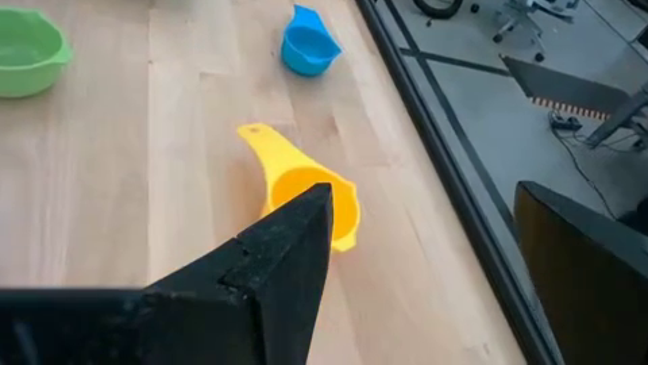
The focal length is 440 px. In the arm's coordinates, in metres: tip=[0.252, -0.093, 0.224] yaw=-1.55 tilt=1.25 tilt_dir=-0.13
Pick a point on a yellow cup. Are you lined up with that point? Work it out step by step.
Yellow cup: pixel (294, 173)
Where the gripper would land, going straight down: below the picture
Error right in the picture ≈ 0.002 m
Error up in the picture ≈ 0.168 m
Picture right, in the arm's axes = (cos(yaw), sin(yaw)) = (cos(-1.55), sin(-1.55)) = (0.021, -1.000)
Picture up, in the arm's axes = (-sin(yaw), cos(yaw)) = (1.000, 0.021)
Move = error right × picture right + error up × picture up = 0.002 × (0.021, -1.000) + 0.168 × (1.000, 0.021) = (0.168, 0.002) m
Goal = tip + move = (0.252, -0.093) + (0.168, 0.002) = (0.420, -0.091) m
Distance to move = √(0.168² + 0.002²) = 0.168 m
Lined up (within 0.02 m)? 0.168 ≥ 0.02, so no
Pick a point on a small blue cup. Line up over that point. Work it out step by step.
Small blue cup: pixel (311, 47)
Where the gripper would land, going straight down: below the picture
Error right in the picture ≈ -0.005 m
Error up in the picture ≈ 0.386 m
Picture right, in the arm's axes = (cos(yaw), sin(yaw)) = (cos(-1.55), sin(-1.55)) = (0.021, -1.000)
Picture up, in the arm's axes = (-sin(yaw), cos(yaw)) = (1.000, 0.021)
Move = error right × picture right + error up × picture up = -0.005 × (0.021, -1.000) + 0.386 × (1.000, 0.021) = (0.386, 0.013) m
Goal = tip + move = (0.252, -0.093) + (0.386, 0.013) = (0.638, -0.080) m
Distance to move = √(0.386² + 0.013²) = 0.386 m
Lined up already (within 0.02 m)? 0.386 ≥ 0.02, so no
